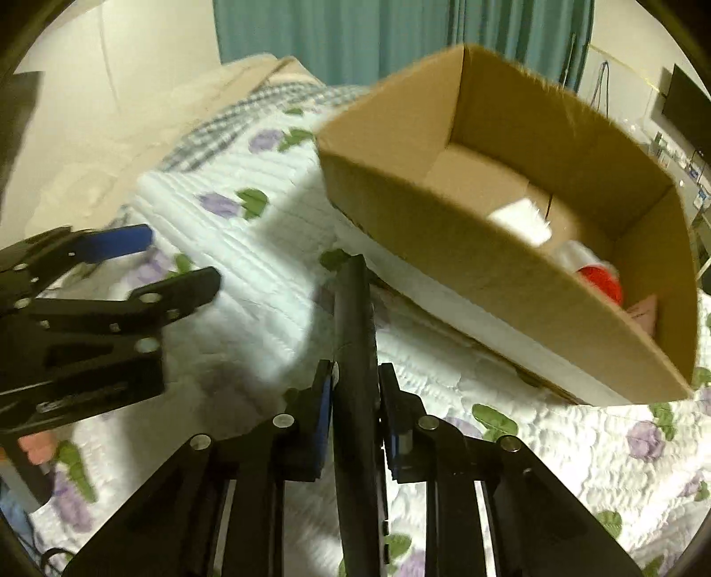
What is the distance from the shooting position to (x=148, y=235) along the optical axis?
0.173m

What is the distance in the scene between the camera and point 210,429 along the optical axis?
123 mm

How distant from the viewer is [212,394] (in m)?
0.135

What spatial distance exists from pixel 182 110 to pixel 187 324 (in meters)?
0.470

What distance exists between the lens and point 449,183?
0.224 metres

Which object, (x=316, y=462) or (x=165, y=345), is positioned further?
(x=165, y=345)

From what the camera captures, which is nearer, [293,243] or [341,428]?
[341,428]

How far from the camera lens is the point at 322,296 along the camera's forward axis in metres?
0.180

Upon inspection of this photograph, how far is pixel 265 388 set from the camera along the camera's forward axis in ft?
0.478

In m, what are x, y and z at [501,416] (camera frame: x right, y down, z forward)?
(0.087, 0.071, 0.137)

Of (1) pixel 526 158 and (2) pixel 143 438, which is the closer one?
(2) pixel 143 438

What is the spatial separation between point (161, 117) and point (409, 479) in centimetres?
60.3

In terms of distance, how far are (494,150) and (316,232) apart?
19.3 cm

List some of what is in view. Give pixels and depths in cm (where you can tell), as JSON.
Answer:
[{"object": "box", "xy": [511, 248]}, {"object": "long black remote-like bar", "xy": [353, 337], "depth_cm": 12.6}, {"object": "pink card", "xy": [641, 310]}]

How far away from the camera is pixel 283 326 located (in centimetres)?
16.8

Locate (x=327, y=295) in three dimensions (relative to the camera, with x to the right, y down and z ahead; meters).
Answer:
(-0.019, -0.002, 0.181)

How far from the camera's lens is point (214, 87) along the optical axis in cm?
36.8

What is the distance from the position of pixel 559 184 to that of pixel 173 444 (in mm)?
366
